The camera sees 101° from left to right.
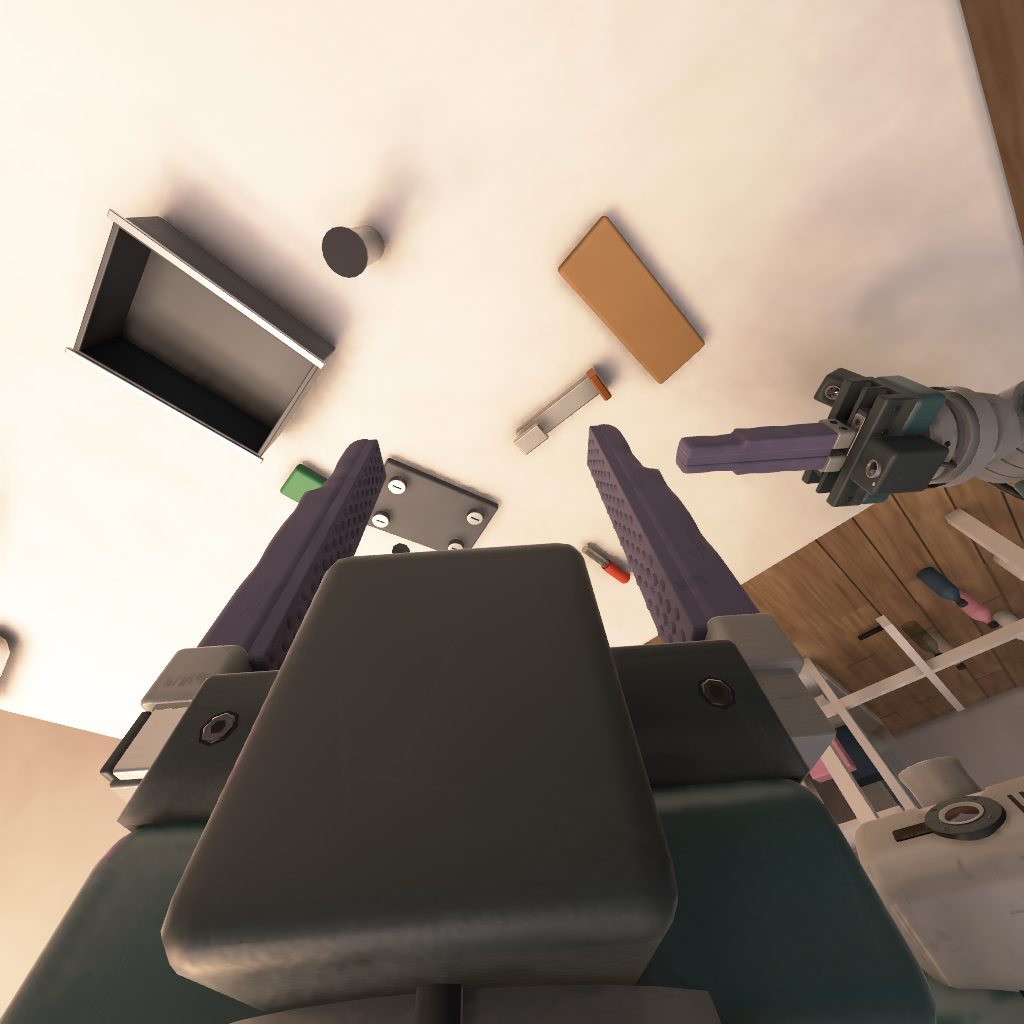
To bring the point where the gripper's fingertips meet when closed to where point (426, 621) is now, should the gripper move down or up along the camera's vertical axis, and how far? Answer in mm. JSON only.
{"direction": "down", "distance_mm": 35}

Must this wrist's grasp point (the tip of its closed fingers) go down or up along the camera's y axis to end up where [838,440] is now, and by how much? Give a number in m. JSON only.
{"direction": "up", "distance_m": 0.023}

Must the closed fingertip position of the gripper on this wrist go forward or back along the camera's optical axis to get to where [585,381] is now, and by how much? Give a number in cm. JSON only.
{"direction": "forward", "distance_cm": 22.3}

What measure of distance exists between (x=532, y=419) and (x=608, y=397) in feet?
0.244

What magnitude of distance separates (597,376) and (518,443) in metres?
0.095

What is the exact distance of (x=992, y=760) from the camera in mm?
2339

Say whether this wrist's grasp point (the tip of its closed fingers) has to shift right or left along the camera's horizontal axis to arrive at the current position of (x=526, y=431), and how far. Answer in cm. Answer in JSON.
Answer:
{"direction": "right", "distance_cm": 2.4}

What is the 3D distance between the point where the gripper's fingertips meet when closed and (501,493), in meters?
0.302

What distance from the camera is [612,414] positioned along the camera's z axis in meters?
0.419

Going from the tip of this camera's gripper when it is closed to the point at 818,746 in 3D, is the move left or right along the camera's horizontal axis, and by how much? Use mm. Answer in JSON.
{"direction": "right", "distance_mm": 57}

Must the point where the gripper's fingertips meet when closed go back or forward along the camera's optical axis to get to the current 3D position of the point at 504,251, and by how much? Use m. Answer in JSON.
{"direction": "forward", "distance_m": 0.165}

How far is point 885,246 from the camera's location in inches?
13.58

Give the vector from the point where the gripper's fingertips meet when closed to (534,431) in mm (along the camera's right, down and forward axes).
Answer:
(32, -53, 236)

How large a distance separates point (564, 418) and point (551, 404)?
19 mm

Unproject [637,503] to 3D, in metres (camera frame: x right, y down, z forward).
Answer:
(0.035, -0.002, 0.116)

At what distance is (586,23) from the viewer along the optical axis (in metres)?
0.262

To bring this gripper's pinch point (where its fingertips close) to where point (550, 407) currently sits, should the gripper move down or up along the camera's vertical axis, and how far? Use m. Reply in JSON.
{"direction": "up", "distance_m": 0.076}

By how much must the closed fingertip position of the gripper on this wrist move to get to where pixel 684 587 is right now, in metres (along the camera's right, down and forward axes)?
(0.047, 0.040, -0.078)

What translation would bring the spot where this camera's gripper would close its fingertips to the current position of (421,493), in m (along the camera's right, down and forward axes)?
(-0.086, 0.004, 0.283)

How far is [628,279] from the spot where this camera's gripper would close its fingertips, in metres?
0.258
